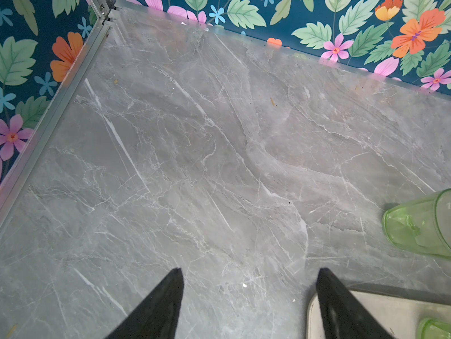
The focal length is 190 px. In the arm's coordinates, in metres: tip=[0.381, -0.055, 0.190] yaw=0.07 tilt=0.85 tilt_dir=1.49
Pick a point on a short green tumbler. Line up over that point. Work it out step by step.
Short green tumbler: at (440, 225)
Spot straight below the gripper: (228, 262)
Offset right in the image ≈ 0.243 m
Offset up in the image ≈ 0.037 m
Image right, in the arm's axes = (cos(yaw), sin(yaw)) = (cos(0.07), sin(0.07)) = (0.998, 0.070)
Image up, in the arm's axes = (-sin(yaw), cos(yaw)) = (-0.070, 0.998)
Move = offset right × image right + offset up × image up = 0.243 × (0.998, 0.070) + 0.037 × (-0.070, 0.998) = (0.240, 0.054) m
New position = tip + move = (0.381, -0.055) + (0.240, 0.054) = (0.621, -0.001) m
Length of the move = √(0.240² + 0.054²) = 0.246 m
Lined up before moving (within 0.02 m)? 0.246 ≥ 0.02, so no
